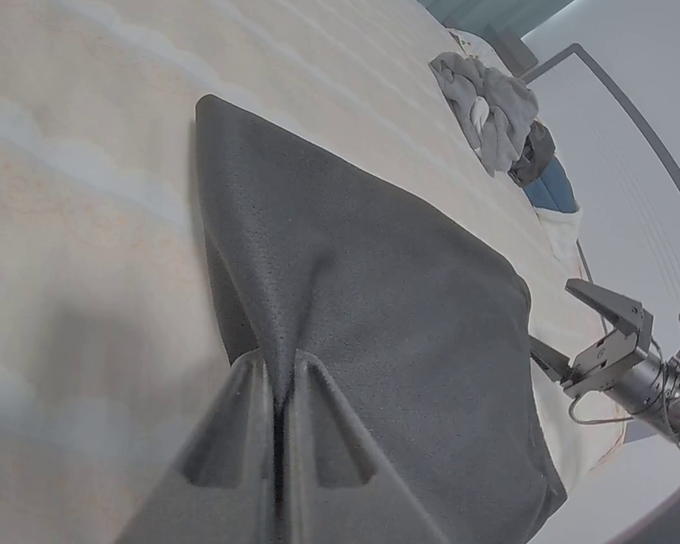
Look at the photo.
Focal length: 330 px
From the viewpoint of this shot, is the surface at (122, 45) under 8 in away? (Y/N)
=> Y
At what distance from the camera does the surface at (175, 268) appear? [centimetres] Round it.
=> 10 cm
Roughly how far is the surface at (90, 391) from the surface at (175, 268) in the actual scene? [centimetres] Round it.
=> 5 cm
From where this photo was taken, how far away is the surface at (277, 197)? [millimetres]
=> 130 mm
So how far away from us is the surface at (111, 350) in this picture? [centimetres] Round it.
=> 8 cm
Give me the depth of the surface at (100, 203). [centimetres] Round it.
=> 9 cm
